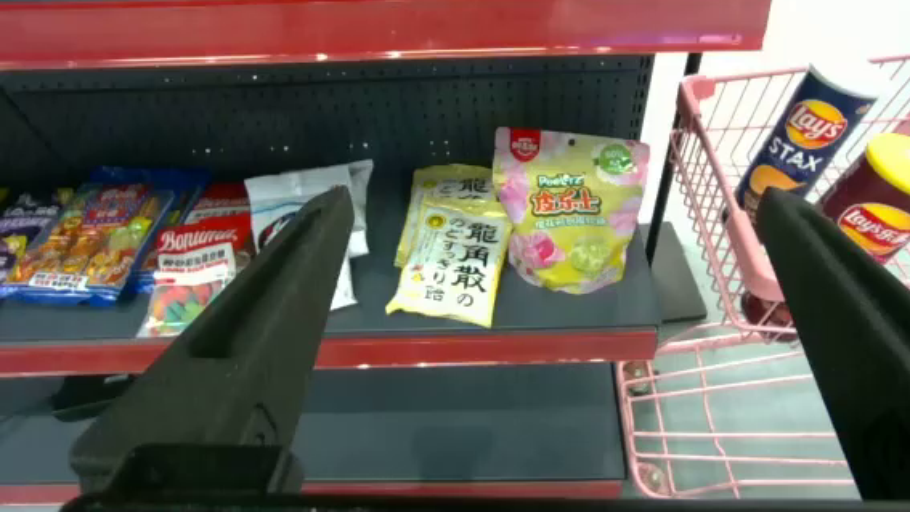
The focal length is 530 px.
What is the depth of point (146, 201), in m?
0.764
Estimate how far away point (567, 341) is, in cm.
65.5
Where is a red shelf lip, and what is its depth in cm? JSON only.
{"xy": [676, 16], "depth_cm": 33.4}
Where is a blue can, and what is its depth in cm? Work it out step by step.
Location: (840, 87)
Endpoints: (779, 119), (831, 156)
Size in the image = √((831 - 779)² + (156 - 119)²) = 64 px
True size ≈ 6.0 cm
Depth = focal length · true size / size in the image = 530 · 6.0 / 64 = 49.7 cm
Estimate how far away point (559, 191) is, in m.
0.603
